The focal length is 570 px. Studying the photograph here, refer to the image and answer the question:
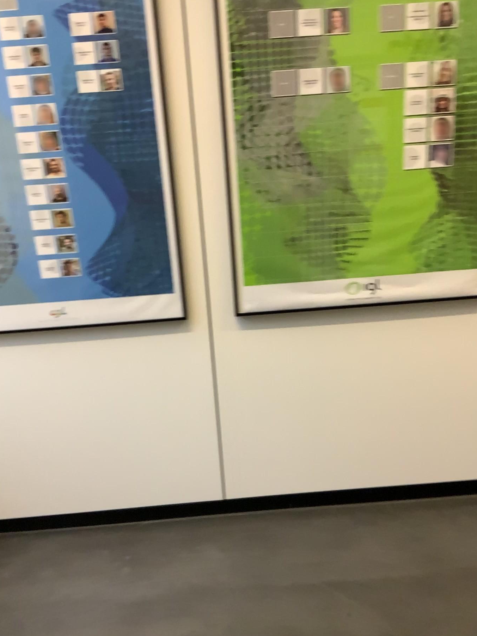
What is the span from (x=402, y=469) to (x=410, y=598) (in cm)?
53

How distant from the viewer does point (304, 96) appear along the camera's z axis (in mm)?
1785

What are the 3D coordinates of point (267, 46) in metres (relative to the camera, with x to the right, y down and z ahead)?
(0.09, -0.84, 1.74)

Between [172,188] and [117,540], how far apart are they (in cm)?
133

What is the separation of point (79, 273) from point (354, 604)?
141 cm

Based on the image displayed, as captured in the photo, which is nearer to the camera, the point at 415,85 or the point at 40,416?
the point at 415,85

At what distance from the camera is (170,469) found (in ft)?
7.25

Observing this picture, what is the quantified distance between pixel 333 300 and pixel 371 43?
0.83 meters

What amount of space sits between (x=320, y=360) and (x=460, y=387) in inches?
21.8

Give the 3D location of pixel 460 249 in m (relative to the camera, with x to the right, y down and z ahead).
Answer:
(0.77, -0.24, 1.95)

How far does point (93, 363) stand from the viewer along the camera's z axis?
6.76 ft

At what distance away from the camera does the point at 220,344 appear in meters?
2.06

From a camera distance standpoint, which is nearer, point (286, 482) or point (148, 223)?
point (148, 223)

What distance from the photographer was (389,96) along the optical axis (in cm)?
179

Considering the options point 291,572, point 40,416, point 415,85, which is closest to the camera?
point 415,85

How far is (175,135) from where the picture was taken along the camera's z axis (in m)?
1.82

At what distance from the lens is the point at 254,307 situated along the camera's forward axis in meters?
2.00

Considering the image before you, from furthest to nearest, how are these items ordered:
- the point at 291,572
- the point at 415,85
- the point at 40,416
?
1. the point at 40,416
2. the point at 291,572
3. the point at 415,85

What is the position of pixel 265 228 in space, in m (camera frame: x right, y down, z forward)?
(0.09, -0.30, 1.92)

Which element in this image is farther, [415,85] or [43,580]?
[43,580]

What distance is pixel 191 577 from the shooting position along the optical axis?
195 centimetres

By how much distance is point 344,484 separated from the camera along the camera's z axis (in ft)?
7.43

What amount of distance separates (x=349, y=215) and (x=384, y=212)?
117mm
